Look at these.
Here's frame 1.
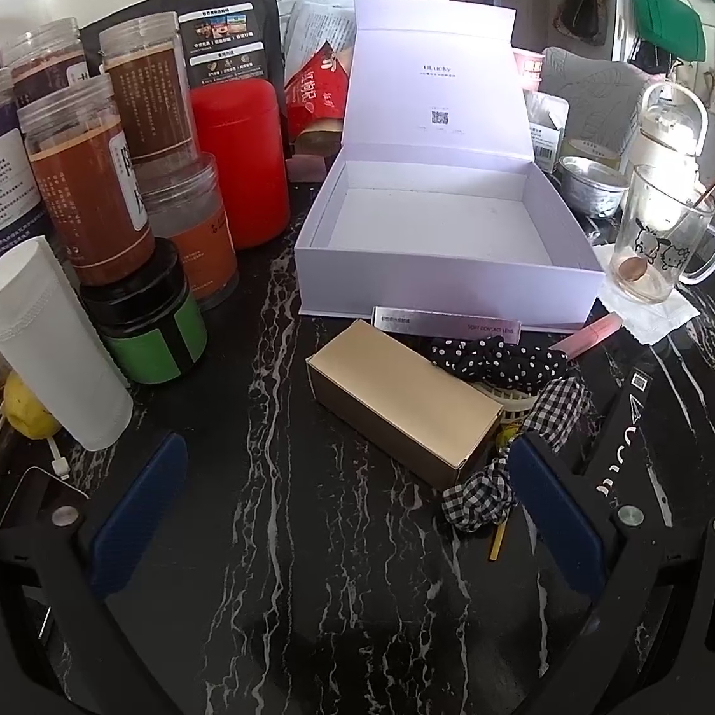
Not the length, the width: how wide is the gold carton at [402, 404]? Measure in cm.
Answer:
5.4
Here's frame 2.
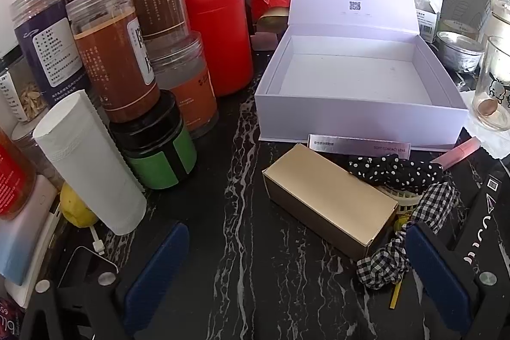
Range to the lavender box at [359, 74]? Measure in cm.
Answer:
38.2
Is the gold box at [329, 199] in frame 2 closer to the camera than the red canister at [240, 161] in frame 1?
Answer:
Yes
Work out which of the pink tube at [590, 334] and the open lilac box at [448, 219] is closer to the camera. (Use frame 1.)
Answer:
pink tube
